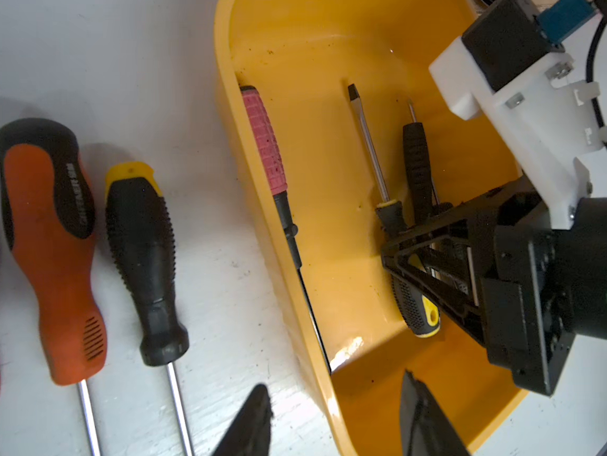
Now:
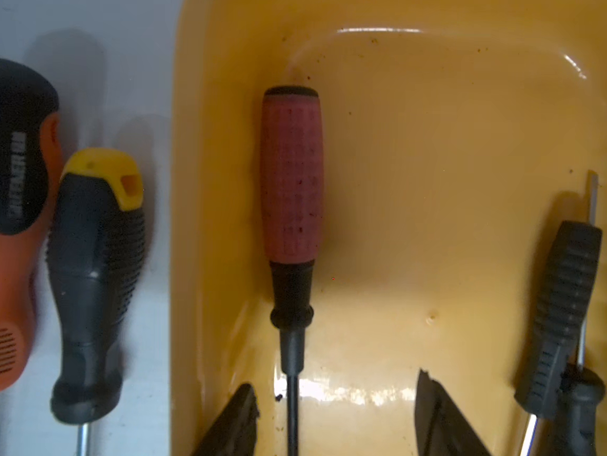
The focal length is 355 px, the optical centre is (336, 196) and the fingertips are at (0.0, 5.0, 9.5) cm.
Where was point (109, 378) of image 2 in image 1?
[180, 324]
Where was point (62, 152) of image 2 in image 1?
[86, 178]
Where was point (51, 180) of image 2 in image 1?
[94, 194]
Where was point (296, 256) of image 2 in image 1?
[278, 188]
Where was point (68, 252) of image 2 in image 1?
[132, 234]
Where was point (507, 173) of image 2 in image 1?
[368, 111]
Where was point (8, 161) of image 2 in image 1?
[70, 185]
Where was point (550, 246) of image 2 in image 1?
[402, 143]
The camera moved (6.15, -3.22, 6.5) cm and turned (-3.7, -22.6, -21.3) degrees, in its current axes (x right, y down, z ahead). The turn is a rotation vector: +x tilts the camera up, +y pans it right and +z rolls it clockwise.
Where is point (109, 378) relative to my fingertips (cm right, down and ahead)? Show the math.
Match in image 1: (180, 324)
Lens distortion: small
With the camera's turn undone = (180, 324) rotated by (3.7, 22.6, 21.3) degrees = (301, 254)
Shift in x = 301 - 109 = 192 px
Pixels from centre = 301 - 336 = -35 px
Depth = (focal length * move right - pixels from centre * move ahead) / shift = (355 * 6.15 - (-35) * 6.5) / 192 = (2183.25 - (-227.5)) / 192 = 2410.75 / 192 = 12.6 cm
Right of the camera ≈ -8.1 cm
Down from the camera ≈ 6.1 cm
From the fingertips = (right, down, depth) - fingertips = (-8.1, 6.1, 12.6) - (0.0, 5.0, 9.5) = (-8.1, 1.1, 3.1) cm
Between the fingers? no
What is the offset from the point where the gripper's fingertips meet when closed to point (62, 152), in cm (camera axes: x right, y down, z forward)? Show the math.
Match in image 1: (86, 178)
Lens distortion: small
With the camera's turn undone = (86, 178) rotated by (3.7, 22.6, 21.3) degrees = (276, 107)
Shift in x = 276 - 62 = 214 px
Pixels from centre = 276 - 336 = -60 px
Depth = (focal length * move right - pixels from centre * move ahead) / shift = (355 * 6.15 - (-60) * 6.5) / 214 = (2183.25 - (-390)) / 214 = 2573.25 / 214 = 12.0 cm
Right of the camera = (x - centre x) * depth / focal length = (62 - 336) * 12.0 / 355 = -9.3 cm
Down from the camera = (y - centre y) * depth / focal length = (152 - 196) * 12.0 / 355 = -1.5 cm
From the fingertips = (right, down, depth) - fingertips = (-9.3, -1.5, 12.0) - (0.0, 5.0, 9.5) = (-9.3, -6.5, 2.5) cm
Between the fingers? no
